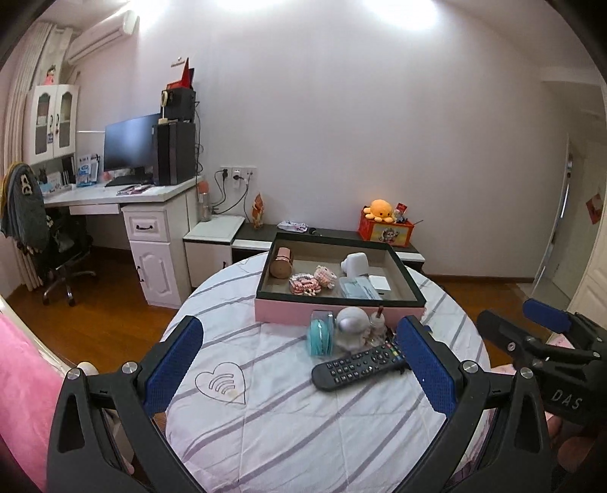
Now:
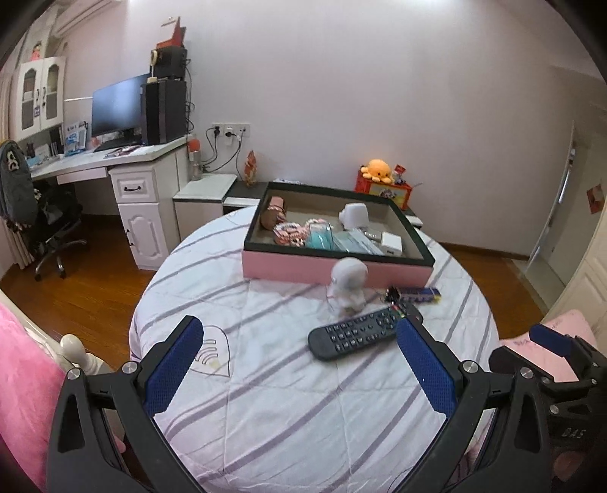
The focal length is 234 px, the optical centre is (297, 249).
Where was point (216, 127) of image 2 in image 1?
[224, 170]
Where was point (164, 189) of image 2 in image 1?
[175, 230]
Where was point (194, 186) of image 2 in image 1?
[203, 227]
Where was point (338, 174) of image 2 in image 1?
[341, 215]
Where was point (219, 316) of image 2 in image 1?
[235, 354]
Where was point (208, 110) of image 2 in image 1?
[216, 153]
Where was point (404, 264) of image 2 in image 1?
[399, 306]
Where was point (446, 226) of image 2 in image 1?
[449, 259]
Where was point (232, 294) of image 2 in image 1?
[246, 336]
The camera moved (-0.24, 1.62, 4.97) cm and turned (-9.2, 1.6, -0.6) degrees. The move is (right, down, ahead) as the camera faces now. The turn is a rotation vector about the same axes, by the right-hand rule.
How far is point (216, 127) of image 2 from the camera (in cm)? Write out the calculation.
Match in image 1: (224, 170)
Lens distortion: too large to triangulate
Depth by eye ≈ 128.6 cm
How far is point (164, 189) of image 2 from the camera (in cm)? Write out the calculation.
Match in image 1: (175, 230)
Lens distortion: too large to triangulate
Depth by eye ≈ 105.6 cm
